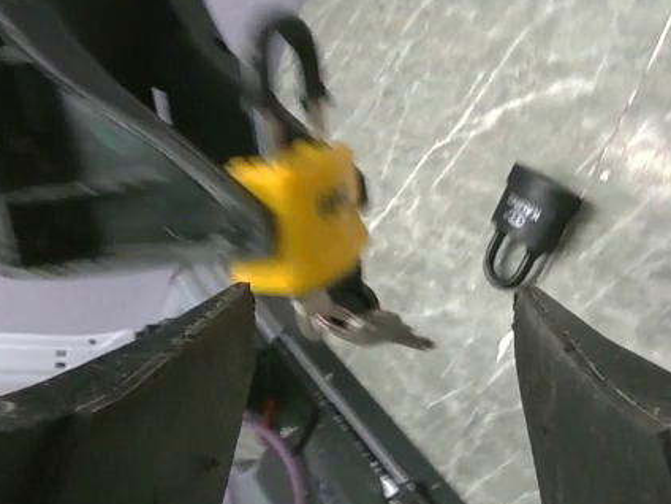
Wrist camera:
Input: If this photo were flipped top to bottom, would the yellow lock appear to the right or left of the black padlock? Format: JSON
Output: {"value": "left"}
Input: Is it false or true that the black padlock lies on the side of the yellow lock opposite the right? Format: JSON
Output: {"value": "false"}
Input: To bring the camera into contact with one of the black padlock or the yellow lock, which needs more travel? Format: JSON
Output: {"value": "the black padlock"}
